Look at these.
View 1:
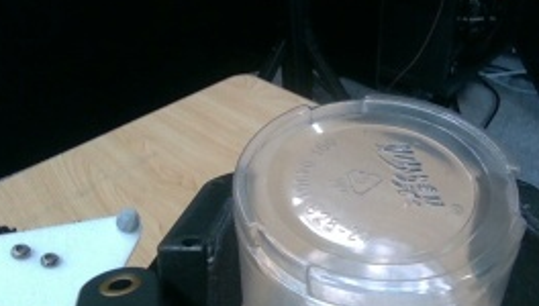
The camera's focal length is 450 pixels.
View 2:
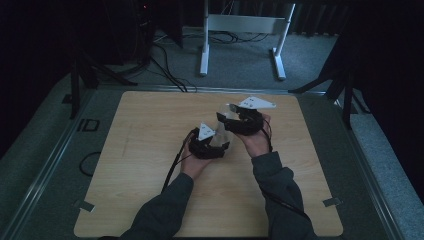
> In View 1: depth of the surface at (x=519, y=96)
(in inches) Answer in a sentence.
The surface at (x=519, y=96) has a depth from the camera of 66 inches.
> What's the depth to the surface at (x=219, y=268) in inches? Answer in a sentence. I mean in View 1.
Seen from the camera, the surface at (x=219, y=268) lies at a depth of 3 inches.
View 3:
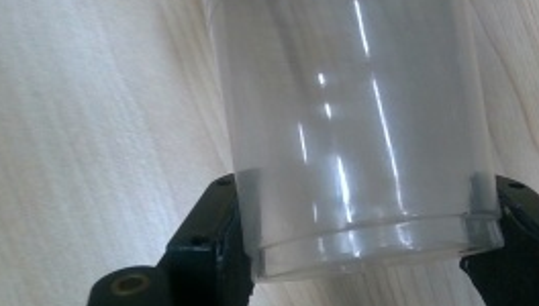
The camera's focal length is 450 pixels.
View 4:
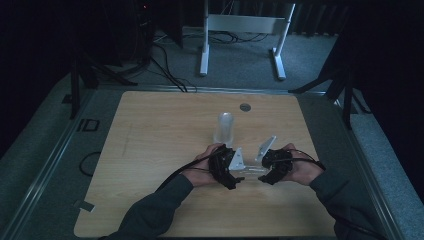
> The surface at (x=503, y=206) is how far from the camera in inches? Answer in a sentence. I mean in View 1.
The surface at (x=503, y=206) appears at a camera distance of 3 inches.
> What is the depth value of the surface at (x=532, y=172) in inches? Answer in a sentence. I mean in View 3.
The distance from the camera to the surface at (x=532, y=172) comes out to 6 inches.
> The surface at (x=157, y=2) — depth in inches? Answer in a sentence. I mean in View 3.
Looking through the camera, the surface at (x=157, y=2) is about 7 inches away.
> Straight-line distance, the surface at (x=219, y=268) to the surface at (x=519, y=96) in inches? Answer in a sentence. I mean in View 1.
The actual distance between the surface at (x=219, y=268) and the surface at (x=519, y=96) is close to 75 inches.
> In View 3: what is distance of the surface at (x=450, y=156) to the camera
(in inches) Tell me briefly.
The surface at (x=450, y=156) sits 3 inches from the camera.
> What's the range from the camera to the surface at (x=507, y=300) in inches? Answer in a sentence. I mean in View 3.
The estimated depth of the surface at (x=507, y=300) from the camera is 3 inches.
